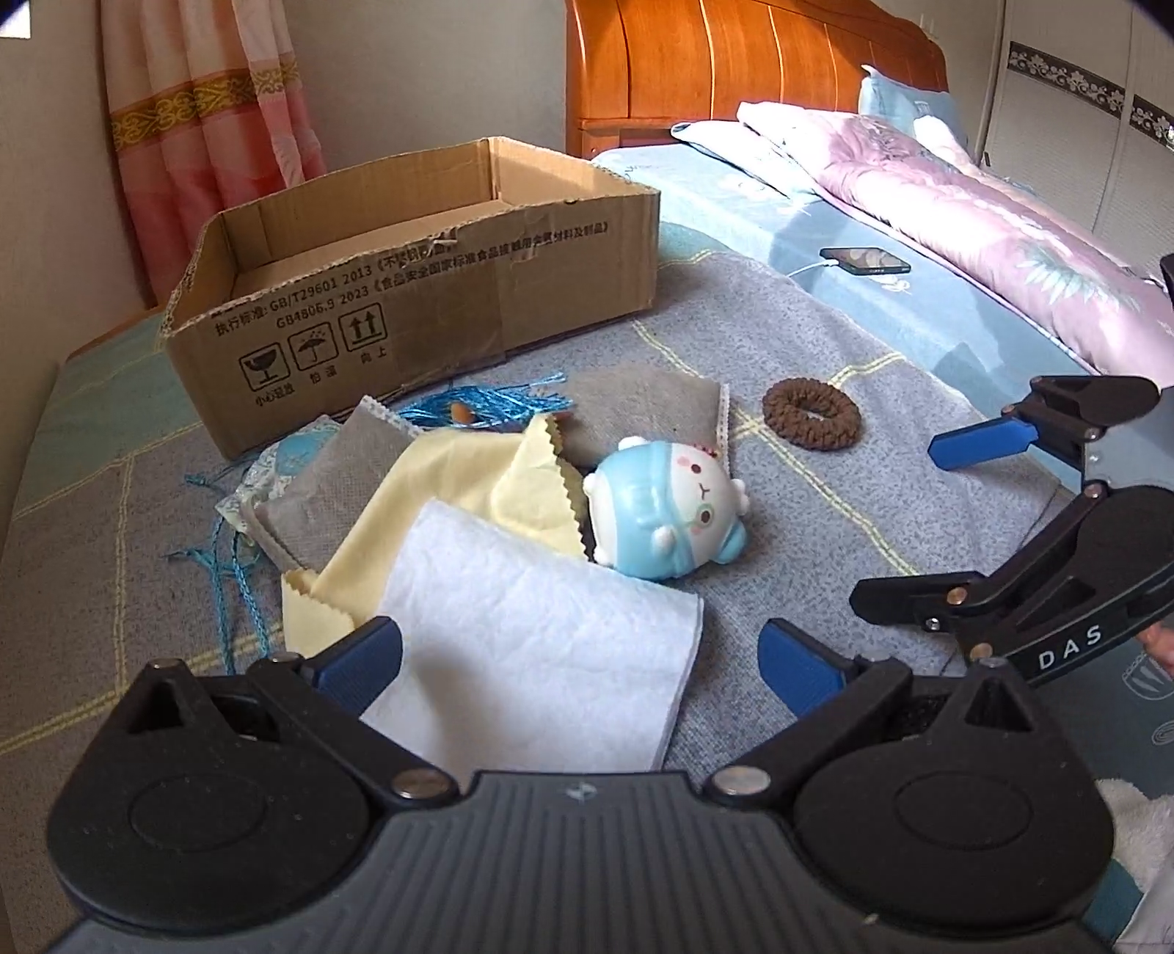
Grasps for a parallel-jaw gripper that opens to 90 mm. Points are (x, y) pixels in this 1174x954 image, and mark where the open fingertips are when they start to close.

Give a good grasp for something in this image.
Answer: [[743, 393], [873, 447]]

